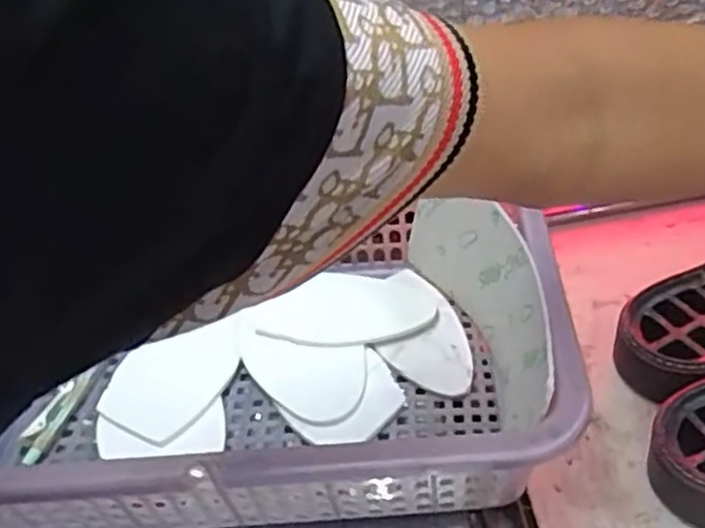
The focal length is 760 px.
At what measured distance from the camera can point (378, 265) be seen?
51.6 cm

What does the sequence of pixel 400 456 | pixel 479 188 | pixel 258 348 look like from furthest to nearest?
1. pixel 258 348
2. pixel 400 456
3. pixel 479 188

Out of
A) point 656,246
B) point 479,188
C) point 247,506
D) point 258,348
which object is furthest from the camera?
point 656,246

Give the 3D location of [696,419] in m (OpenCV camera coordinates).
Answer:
(0.186, 0.084, 0.390)

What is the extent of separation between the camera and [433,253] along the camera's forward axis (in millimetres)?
499

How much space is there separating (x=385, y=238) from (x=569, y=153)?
0.839ft

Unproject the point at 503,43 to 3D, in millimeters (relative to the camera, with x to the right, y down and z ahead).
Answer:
(51, -74, 252)

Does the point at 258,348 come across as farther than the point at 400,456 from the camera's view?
Yes

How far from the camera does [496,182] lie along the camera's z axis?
0.267 metres

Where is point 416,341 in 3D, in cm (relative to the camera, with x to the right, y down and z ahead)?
(4.0, 4.6, 45.7)

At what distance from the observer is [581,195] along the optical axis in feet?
0.926

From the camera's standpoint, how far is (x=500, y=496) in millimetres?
360

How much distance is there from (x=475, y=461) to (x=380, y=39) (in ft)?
0.577

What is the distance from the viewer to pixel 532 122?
25.5 cm

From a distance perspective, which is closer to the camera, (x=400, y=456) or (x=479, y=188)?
(x=479, y=188)

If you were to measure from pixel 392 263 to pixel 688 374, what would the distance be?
0.204 m

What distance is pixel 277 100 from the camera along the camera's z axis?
19.1cm

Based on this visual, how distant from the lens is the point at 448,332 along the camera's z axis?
0.461 m

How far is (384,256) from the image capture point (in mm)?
520

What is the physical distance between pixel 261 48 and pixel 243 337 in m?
0.300

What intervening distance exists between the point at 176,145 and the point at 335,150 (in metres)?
0.045

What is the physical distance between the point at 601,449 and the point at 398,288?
0.163 meters

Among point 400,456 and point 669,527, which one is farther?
point 669,527
